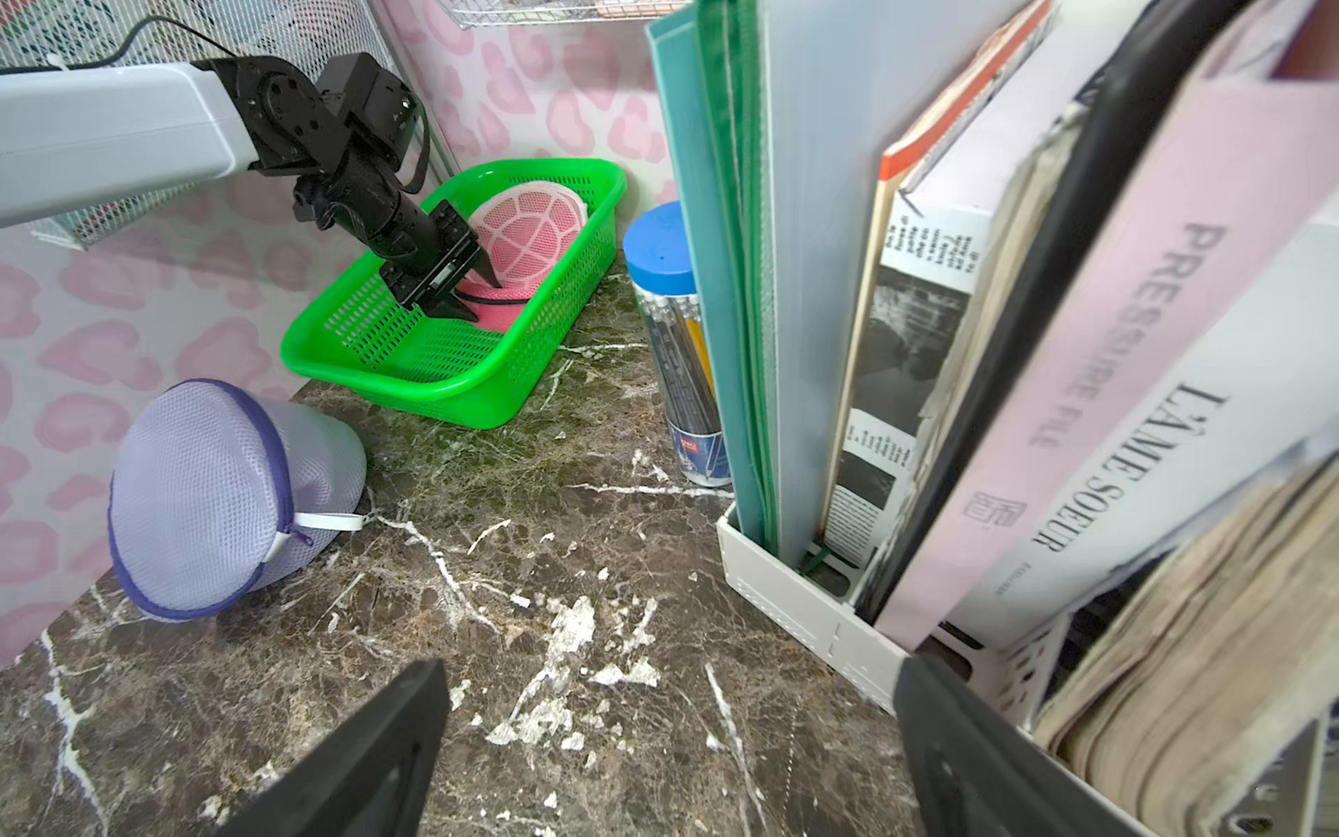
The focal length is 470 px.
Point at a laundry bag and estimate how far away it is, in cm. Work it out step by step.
Position in the image: (239, 472)
Edge pixels: (173, 387), (276, 579)
Apparent size = sqrt((276 - 173)^2 + (579 - 387)^2) = 218 px
True size ≈ 16.6 cm
Depth = focal length * true size / apparent size = 470 * 16.6 / 218 = 35.8 cm
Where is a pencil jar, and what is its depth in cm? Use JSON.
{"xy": [653, 242], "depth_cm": 26.2}
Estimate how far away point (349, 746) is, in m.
0.070
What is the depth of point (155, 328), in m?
0.492
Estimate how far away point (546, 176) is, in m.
0.621
